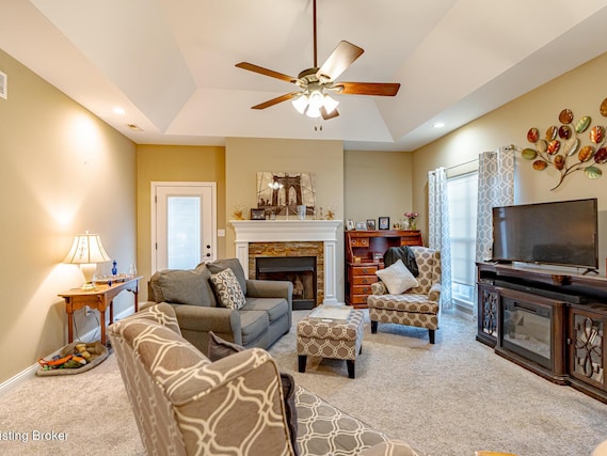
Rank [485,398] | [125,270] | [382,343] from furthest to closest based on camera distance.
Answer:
[125,270] → [382,343] → [485,398]

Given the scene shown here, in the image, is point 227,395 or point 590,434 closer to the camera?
point 227,395

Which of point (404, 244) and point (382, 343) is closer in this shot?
point (382, 343)

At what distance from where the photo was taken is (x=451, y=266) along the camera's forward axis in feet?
16.7

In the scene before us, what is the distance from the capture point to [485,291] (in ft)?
12.2

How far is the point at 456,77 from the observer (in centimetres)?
363

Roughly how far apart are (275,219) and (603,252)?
3.88 m

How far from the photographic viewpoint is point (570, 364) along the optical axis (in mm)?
2750

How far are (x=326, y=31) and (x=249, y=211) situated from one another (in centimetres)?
282

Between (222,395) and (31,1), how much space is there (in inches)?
106

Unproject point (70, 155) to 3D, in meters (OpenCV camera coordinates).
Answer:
(-2.56, -0.80, 3.42)

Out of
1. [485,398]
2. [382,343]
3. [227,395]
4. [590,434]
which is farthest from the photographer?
[382,343]

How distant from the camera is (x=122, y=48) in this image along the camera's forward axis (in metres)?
2.87

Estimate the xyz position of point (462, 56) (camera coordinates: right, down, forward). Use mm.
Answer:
(1631, -1770, 3383)

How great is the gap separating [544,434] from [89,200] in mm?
4778

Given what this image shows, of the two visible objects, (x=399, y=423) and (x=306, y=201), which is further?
(x=306, y=201)

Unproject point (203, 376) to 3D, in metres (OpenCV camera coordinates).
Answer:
(-0.23, 0.33, 0.71)

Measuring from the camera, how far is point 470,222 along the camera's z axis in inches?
186

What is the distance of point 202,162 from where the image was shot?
5.55m

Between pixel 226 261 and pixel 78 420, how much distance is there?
2041 millimetres

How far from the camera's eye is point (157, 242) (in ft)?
17.8

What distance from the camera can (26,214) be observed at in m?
2.74

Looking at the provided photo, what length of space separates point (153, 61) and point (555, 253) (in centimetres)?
440
